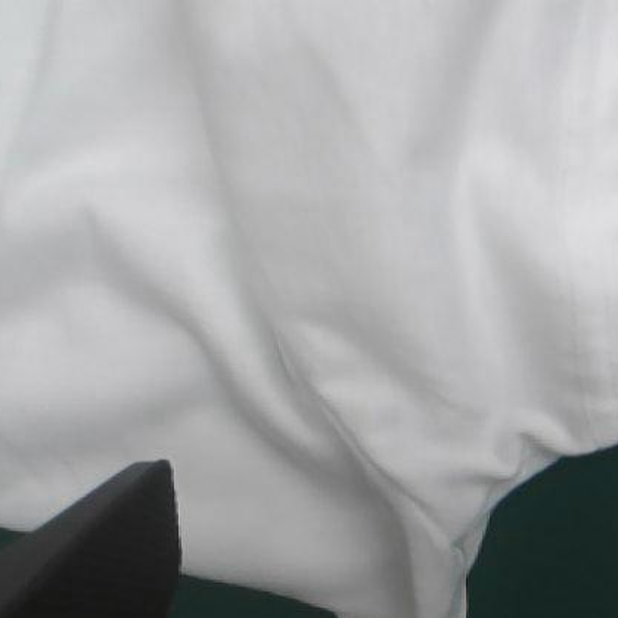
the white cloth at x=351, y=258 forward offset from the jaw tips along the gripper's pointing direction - 0.053 m.
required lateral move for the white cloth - Left.
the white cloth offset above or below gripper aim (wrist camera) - Up by 0.029 m.
